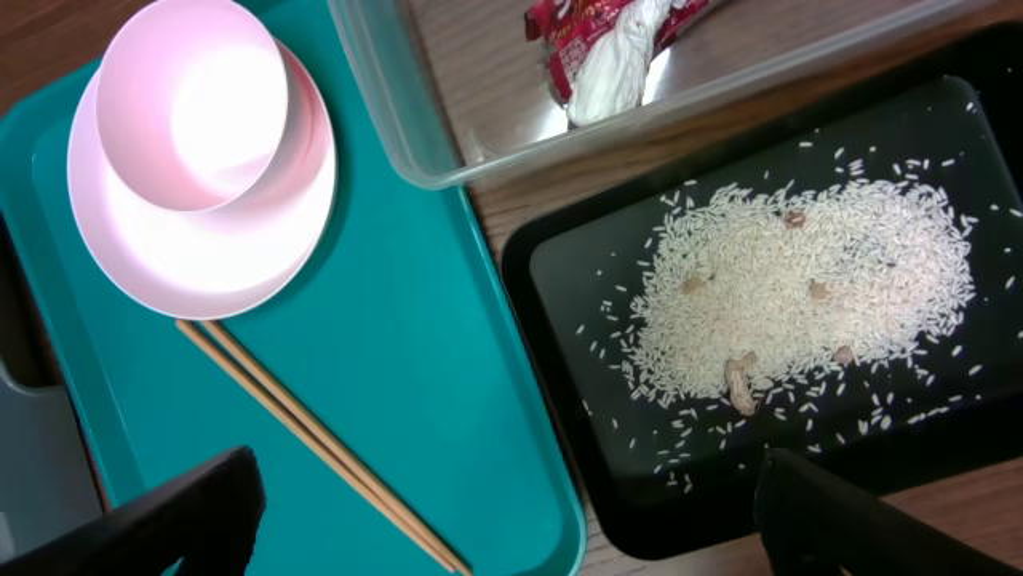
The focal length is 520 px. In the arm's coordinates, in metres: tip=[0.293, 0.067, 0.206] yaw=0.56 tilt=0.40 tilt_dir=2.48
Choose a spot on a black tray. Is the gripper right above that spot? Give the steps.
Black tray: pixel (900, 114)
Where the gripper would land: (561, 324)
Offset right in the image ≈ 0.177 m
Offset up in the image ≈ 0.115 m
Image right, in the arm's axes = (cos(yaw), sin(yaw)) = (cos(0.56), sin(0.56)) = (0.847, 0.531)
Image up, in the arm's axes = (-sin(yaw), cos(yaw)) = (-0.531, 0.847)
Move = offset right × image right + offset up × image up = 0.177 × (0.847, 0.531) + 0.115 × (-0.531, 0.847) = (0.089, 0.191) m
Target = tip + move = (0.293, 0.067) + (0.089, 0.191) = (0.382, 0.258) m
Length of the move = √(0.089² + 0.191²) = 0.211 m
Lined up (within 0.02 m)? 0.211 ≥ 0.02, so no
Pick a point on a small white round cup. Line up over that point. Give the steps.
Small white round cup: pixel (194, 74)
Where the gripper would land: (561, 324)
Offset right in the image ≈ -0.234 m
Offset up in the image ≈ 0.155 m
Image right, in the arm's axes = (cos(yaw), sin(yaw)) = (cos(0.56), sin(0.56)) = (0.847, 0.531)
Image up, in the arm's axes = (-sin(yaw), cos(yaw)) = (-0.531, 0.847)
Move = offset right × image right + offset up × image up = -0.234 × (0.847, 0.531) + 0.155 × (-0.531, 0.847) = (-0.281, 0.007) m
Target = tip + move = (0.293, 0.067) + (-0.281, 0.007) = (0.012, 0.074) m
Length of the move = √((-0.281)² + 0.007²) = 0.281 m
Already lined up (within 0.02 m)? 0.281 ≥ 0.02, so no
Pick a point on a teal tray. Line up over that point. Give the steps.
Teal tray: pixel (386, 336)
Where the gripper would land: (561, 324)
Offset right in the image ≈ -0.109 m
Offset up in the image ≈ -0.011 m
Image right, in the arm's axes = (cos(yaw), sin(yaw)) = (cos(0.56), sin(0.56)) = (0.847, 0.531)
Image up, in the arm's axes = (-sin(yaw), cos(yaw)) = (-0.531, 0.847)
Move = offset right × image right + offset up × image up = -0.109 × (0.847, 0.531) + (-0.011) × (-0.531, 0.847) = (-0.086, -0.067) m
Target = tip + move = (0.293, 0.067) + (-0.086, -0.067) = (0.207, 0.000) m
Length of the move = √((-0.086)² + (-0.067)²) = 0.109 m
Already lined up (within 0.02 m)? 0.109 ≥ 0.02, so no
